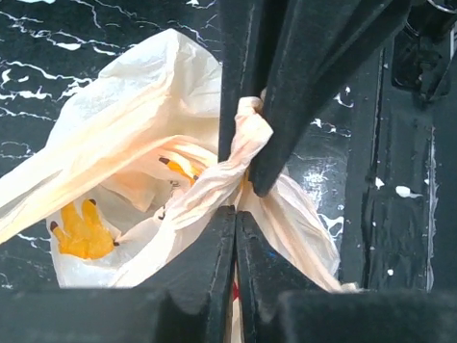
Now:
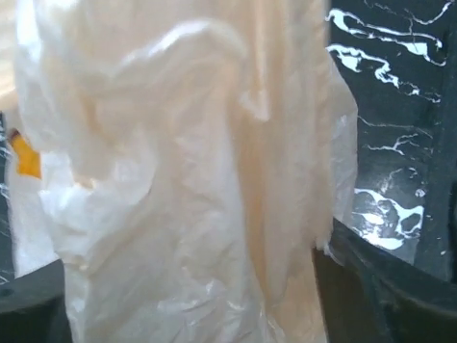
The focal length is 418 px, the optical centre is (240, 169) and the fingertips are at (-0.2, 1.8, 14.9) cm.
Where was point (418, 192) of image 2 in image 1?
[339, 206]
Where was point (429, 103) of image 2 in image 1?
[343, 137]
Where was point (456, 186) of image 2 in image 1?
[365, 197]
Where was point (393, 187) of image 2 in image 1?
[322, 205]
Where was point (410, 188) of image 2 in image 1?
[333, 204]
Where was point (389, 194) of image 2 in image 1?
[320, 210]
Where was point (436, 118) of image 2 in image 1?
[349, 147]
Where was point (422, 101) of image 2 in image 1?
[339, 135]
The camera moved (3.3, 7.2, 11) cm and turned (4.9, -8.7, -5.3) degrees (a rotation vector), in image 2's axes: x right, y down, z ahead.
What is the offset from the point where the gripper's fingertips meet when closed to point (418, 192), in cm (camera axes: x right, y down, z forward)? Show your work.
Same point in image 1: (339, 206)
Lens distortion: small
Corrected for the turn = (339, 206) rotated by (-4.9, 8.7, 5.3) degrees = (405, 258)
Disparity in y = 258 - 192 = 66 px
Pixels from centre = 258 - 169 = 89 px
Depth = (focal length × move down - pixels from centre × move ahead) / disparity = (418 × 7.2 - 89 × 11) / 66 = (3009.6 - 979) / 66 = 2030.6 / 66 = 30.8 cm
Right of the camera = (x - centre x) × depth / focal length = (418 - 240) × 30.8 / 418 = 13.1 cm
Down from the camera = (y - centre y) × depth / focal length = (192 - 169) × 30.8 / 418 = 1.7 cm
Offset = (right, down, depth) - fingertips = (13.1, 1.7, 30.8) - (-0.2, 1.8, 14.9) = (13.3, -0.1, 15.9) cm
Between the fingers? no
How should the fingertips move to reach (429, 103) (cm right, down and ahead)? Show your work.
Same point in image 1: (343, 137)
Lens distortion: small
Corrected for the turn = (343, 137) rotated by (-4.9, 8.7, 5.3) degrees = (414, 185)
Disparity in y = 185 - 103 = 82 px
Pixels from centre = 185 - 169 = 16 px
Depth = (focal length × move down - pixels from centre × move ahead) / disparity = (418 × 7.2 - 16 × 11) / 82 = (3009.6 - 176) / 82 = 2833.6 / 82 = 34.6 cm
Right of the camera = (x - centre x) × depth / focal length = (429 - 240) × 34.6 / 418 = 15.6 cm
Down from the camera = (y - centre y) × depth / focal length = (103 - 169) × 34.6 / 418 = -5.5 cm
Offset = (right, down, depth) - fingertips = (15.6, -5.5, 34.6) - (-0.2, 1.8, 14.9) = (15.8, -7.3, 19.7) cm
Between the fingers? no
